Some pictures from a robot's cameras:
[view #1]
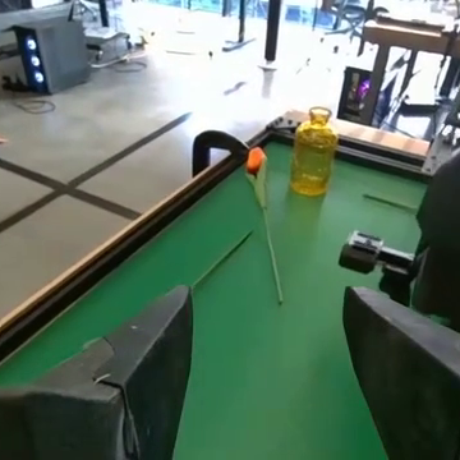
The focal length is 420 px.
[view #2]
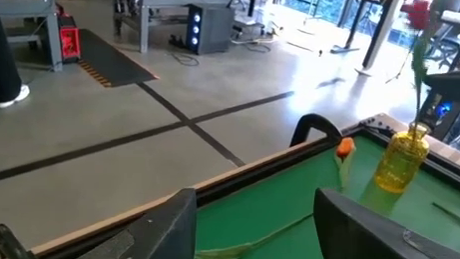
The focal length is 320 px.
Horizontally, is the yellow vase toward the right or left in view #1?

Right.

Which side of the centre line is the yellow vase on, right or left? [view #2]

Right.

